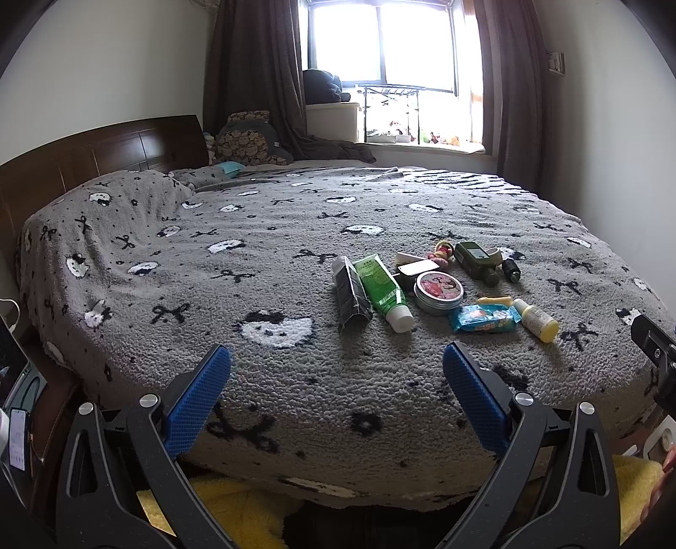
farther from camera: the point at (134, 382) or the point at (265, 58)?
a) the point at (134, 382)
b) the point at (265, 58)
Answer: b) the point at (265, 58)
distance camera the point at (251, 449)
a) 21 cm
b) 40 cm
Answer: a) 21 cm
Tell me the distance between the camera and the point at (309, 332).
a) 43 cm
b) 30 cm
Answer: b) 30 cm
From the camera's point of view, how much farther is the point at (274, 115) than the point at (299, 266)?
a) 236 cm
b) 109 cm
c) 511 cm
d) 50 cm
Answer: b) 109 cm
